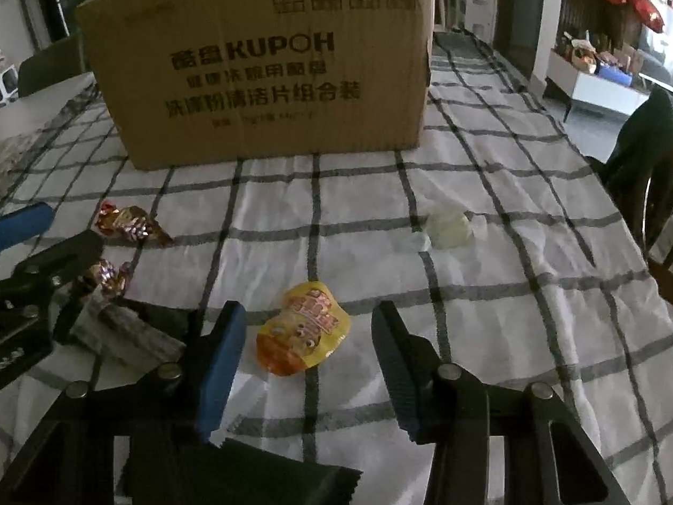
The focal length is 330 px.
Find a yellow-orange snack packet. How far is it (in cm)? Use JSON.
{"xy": [310, 325], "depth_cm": 13.3}
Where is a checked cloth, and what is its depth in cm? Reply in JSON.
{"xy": [553, 296], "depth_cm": 13.4}
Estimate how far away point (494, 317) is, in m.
0.14
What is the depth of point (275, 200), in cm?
21.1
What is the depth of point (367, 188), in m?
0.21
